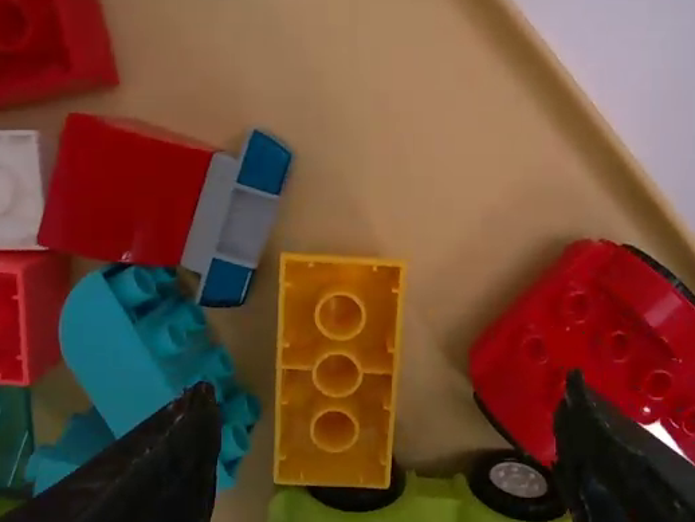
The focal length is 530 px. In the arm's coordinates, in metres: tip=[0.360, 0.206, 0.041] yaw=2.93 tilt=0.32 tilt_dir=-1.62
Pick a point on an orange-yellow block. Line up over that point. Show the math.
Orange-yellow block: at (338, 302)
Where the gripper would land: (392, 336)
Offset right in the image: about -0.014 m
Offset up in the image: about 0.008 m
Image right, in the arm's axes = (cos(yaw), sin(yaw)) = (cos(2.93), sin(2.93)) = (-0.978, 0.210)
Image up, in the arm's axes = (-sin(yaw), cos(yaw)) = (-0.210, -0.978)
Move = offset right * image right + offset up * image up = -0.014 * (-0.978, 0.210) + 0.008 * (-0.210, -0.978) = (0.012, -0.011) m
New position = tip + move = (0.360, 0.206) + (0.012, -0.011) = (0.372, 0.195) m
Length of the move = sqrt(0.012^2 + (-0.011)^2) = 0.016 m
Lined up already (within 0.02 m)? 0.016 < 0.02, so yes
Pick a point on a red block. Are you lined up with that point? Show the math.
Red block: at (26, 38)
Where the gripper would land: (392, 336)
Offset right in the image: about -0.083 m
Offset up in the image: about 0.074 m
Image right, in the arm's axes = (cos(yaw), sin(yaw)) = (cos(2.93), sin(2.93)) = (-0.978, 0.210)
Image up, in the arm's axes = (-sin(yaw), cos(yaw)) = (-0.210, -0.978)
Move = offset right * image right + offset up * image up = -0.083 * (-0.978, 0.210) + 0.074 * (-0.210, -0.978) = (0.066, -0.090) m
New position = tip + move = (0.360, 0.206) + (0.066, -0.090) = (0.426, 0.116) m
Length of the move = sqrt(0.066^2 + (-0.090)^2) = 0.112 m
Lined up (within 0.02 m)? 0.112 >= 0.02, so no
